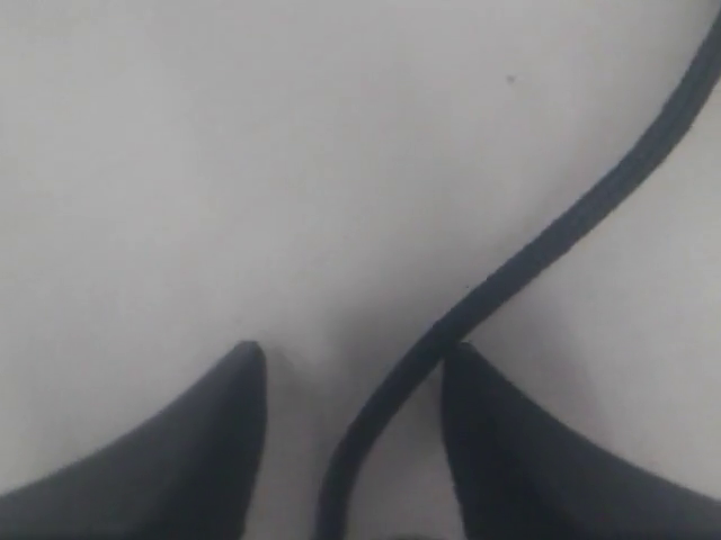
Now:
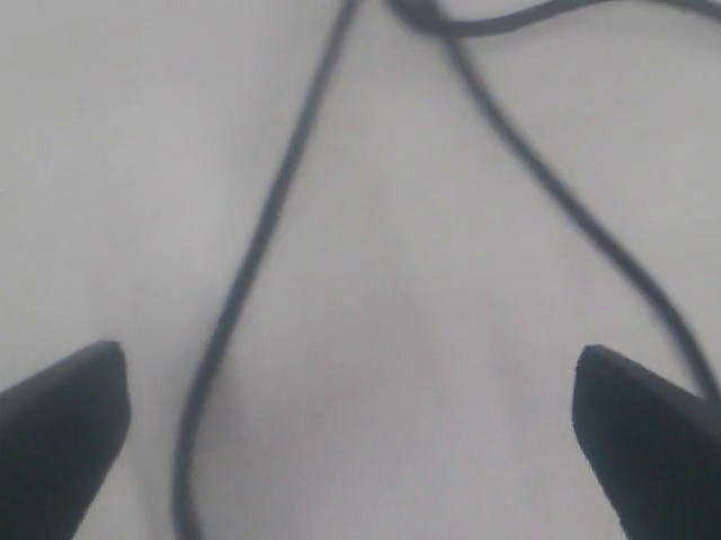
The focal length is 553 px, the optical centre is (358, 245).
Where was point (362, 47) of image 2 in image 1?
out of view
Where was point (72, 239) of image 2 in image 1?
[151, 257]
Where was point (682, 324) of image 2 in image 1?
out of view
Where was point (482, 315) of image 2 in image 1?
out of view
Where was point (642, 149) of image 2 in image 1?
out of view
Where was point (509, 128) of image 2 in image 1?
out of view
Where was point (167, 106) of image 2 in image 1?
[270, 51]
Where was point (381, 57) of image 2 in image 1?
out of view
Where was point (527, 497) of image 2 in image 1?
out of view
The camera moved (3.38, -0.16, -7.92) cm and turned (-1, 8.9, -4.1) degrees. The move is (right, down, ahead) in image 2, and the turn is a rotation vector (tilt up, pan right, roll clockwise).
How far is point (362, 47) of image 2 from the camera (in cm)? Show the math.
In image 1: out of view, so can't triangulate
Estimated depth: about 23.3 cm
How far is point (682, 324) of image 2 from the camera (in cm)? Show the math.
In image 1: out of view, so can't triangulate
Estimated depth: about 22.9 cm
